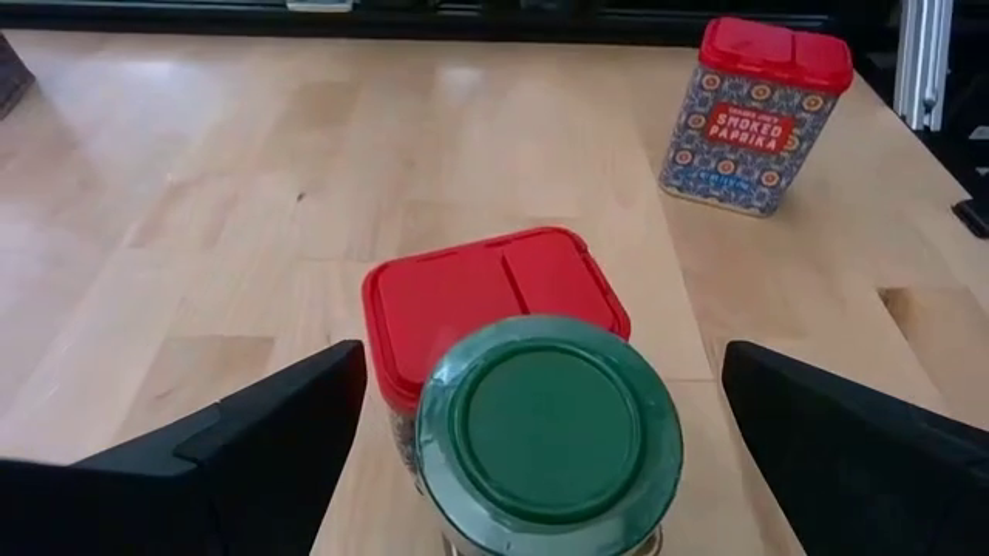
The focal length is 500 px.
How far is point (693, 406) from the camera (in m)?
0.200
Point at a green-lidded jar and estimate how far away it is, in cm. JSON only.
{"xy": [550, 440], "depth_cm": 7.8}
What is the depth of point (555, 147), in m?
0.310
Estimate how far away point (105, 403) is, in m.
0.195
